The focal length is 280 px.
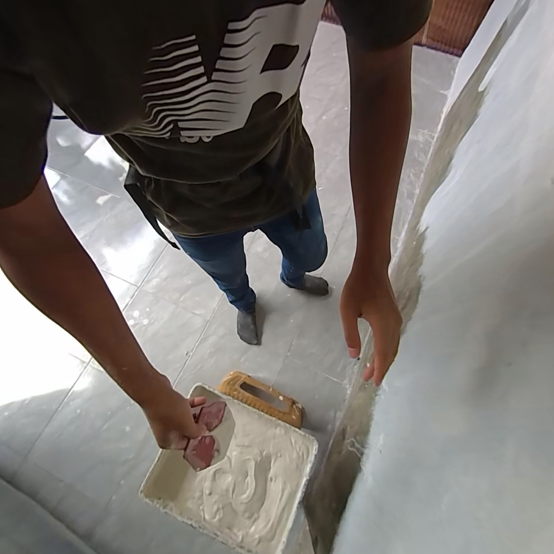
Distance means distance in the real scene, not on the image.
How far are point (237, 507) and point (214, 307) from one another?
31.24 inches

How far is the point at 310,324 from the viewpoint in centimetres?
129.0

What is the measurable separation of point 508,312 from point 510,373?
0.362ft

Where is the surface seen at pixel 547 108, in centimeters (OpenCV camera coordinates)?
(55.3, -34.3, 56.7)

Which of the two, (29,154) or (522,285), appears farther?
(522,285)

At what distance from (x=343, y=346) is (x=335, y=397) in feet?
0.690

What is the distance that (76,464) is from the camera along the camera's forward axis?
106.4 cm

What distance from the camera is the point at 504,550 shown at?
0.288 meters

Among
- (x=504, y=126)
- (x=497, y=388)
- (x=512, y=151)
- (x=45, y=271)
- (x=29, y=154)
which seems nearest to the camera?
(x=29, y=154)

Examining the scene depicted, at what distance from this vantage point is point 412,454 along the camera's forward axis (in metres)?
0.530

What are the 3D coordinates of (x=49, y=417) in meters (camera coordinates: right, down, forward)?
(-0.930, 0.572, 1.135)

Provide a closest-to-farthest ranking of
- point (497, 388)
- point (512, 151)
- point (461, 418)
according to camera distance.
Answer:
1. point (497, 388)
2. point (461, 418)
3. point (512, 151)

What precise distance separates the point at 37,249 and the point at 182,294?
1.026 metres

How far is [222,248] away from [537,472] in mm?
680

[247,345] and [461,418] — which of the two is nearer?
[461,418]

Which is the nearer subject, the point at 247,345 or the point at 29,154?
the point at 29,154

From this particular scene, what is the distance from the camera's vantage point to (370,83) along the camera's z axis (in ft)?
1.122

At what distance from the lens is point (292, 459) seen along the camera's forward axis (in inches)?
27.05

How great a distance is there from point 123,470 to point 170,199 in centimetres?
111.8

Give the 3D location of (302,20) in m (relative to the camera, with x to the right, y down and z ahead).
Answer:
(0.020, -0.204, 0.222)

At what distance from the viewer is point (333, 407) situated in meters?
1.153

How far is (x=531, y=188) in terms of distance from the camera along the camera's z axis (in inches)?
19.98

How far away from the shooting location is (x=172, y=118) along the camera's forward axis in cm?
28.2
